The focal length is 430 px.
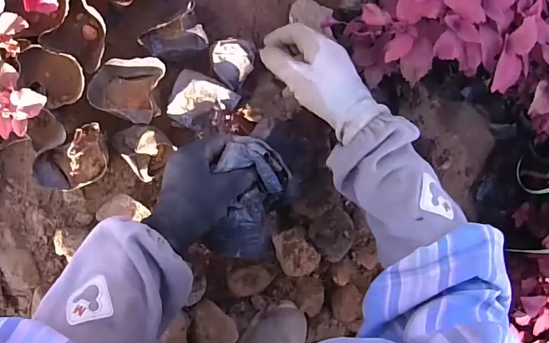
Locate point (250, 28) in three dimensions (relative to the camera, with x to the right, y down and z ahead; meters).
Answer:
(-0.029, -0.187, 0.541)

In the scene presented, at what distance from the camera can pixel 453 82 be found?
0.593 metres

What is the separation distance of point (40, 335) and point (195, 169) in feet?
0.646

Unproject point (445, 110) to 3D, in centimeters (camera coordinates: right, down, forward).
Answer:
(28.9, -9.6, 67.1)

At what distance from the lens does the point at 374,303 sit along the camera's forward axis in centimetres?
37.9

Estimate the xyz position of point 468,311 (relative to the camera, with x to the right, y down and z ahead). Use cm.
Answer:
(17.1, 12.2, 33.1)

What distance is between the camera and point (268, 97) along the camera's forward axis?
1.691 ft

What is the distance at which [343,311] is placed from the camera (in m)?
0.586

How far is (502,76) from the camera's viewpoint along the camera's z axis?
0.412 m

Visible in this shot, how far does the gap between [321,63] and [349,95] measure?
0.131 ft

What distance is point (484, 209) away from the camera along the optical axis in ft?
2.264

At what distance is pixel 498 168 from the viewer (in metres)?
0.681

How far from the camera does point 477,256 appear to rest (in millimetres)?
339

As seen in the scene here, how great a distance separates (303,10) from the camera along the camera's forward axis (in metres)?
0.538
